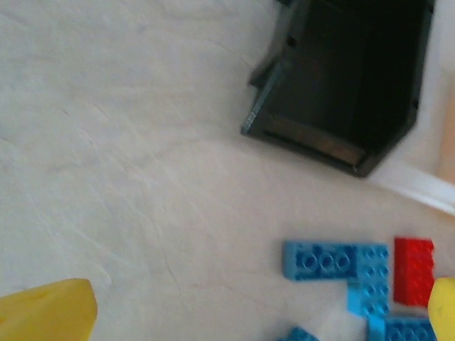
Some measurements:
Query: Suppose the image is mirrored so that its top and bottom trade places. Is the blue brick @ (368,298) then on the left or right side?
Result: right
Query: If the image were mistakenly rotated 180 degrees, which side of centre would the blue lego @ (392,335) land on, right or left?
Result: left
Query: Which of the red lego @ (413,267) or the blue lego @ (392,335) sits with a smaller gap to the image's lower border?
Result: the blue lego
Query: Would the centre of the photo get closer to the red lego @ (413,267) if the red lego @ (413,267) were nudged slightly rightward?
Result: no
